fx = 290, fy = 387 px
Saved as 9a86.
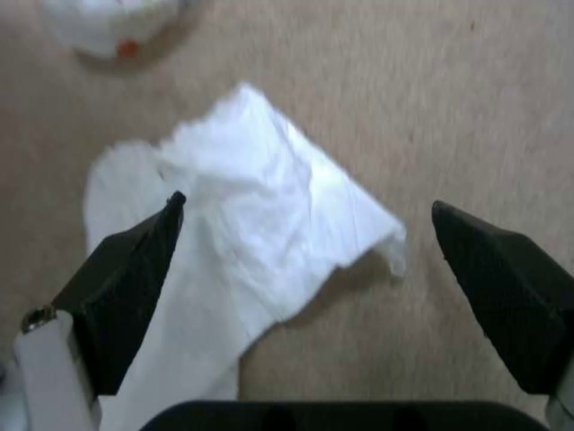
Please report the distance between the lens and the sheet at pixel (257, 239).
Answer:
roughly 14.4 cm
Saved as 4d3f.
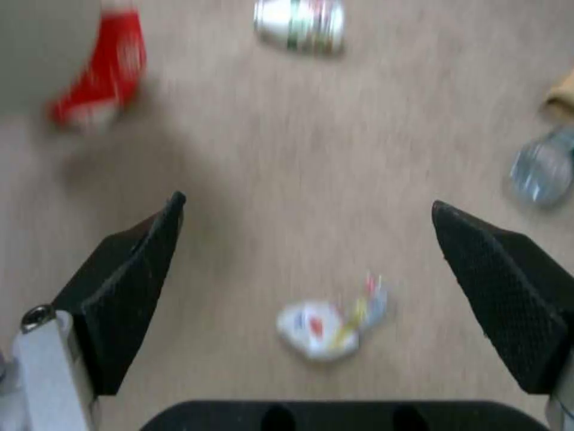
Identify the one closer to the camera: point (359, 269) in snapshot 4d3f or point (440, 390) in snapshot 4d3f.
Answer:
point (440, 390) in snapshot 4d3f
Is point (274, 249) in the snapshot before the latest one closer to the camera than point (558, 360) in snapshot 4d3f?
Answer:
no
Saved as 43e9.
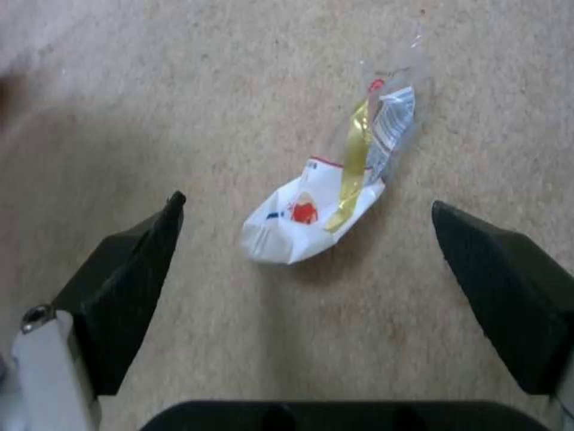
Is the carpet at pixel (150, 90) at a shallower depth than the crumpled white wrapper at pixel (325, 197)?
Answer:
no
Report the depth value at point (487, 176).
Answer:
roughly 14.6 cm
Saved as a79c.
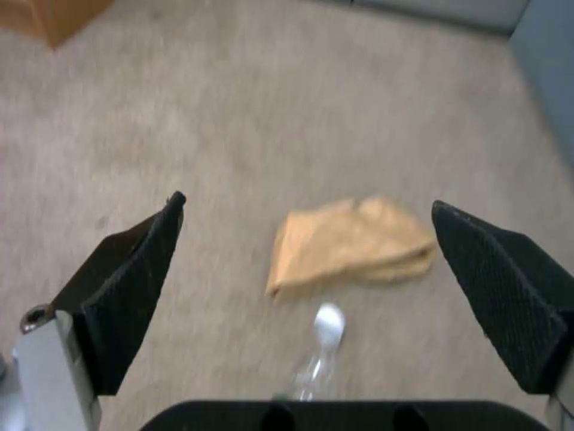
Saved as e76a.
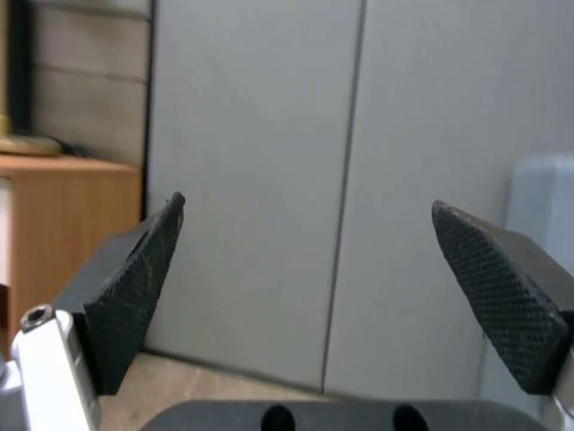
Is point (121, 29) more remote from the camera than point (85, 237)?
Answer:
yes
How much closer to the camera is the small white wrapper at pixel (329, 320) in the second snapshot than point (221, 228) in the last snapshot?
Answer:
51.9 cm
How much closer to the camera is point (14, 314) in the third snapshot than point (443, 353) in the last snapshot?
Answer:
54.4 cm
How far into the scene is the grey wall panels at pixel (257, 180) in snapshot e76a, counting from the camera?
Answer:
roughly 77.6 cm
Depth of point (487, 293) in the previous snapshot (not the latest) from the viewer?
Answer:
roughly 9.2 cm
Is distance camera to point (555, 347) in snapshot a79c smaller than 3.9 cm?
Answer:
no
